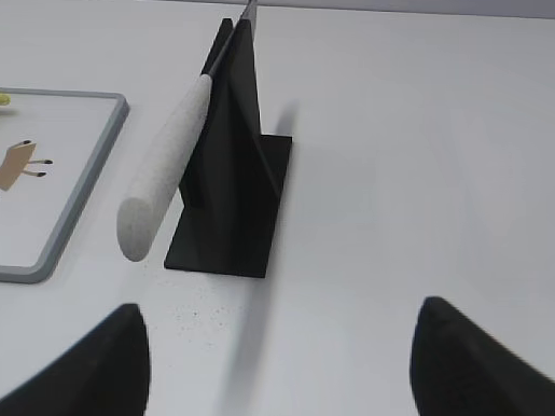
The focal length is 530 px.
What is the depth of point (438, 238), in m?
0.41
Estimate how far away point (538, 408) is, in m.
0.08
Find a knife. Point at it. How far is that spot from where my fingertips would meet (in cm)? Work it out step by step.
Where the fingertips would meet: pixel (283, 344), depth: about 12.1 cm
Knife: pixel (163, 168), depth: about 26.2 cm
Ahead = object depth - fingertip depth = 26.2 - 12.1 = 14.1 cm
Right of the fingertips: about -6.1 cm
Down from the fingertips: about -5.8 cm
Straight-line distance = sqrt(ahead^2 + right^2 + down^2) = sqrt(14.1^2 + (-6.1)^2 + (-5.8)^2) = 16.4 cm
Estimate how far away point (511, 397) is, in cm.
8.0
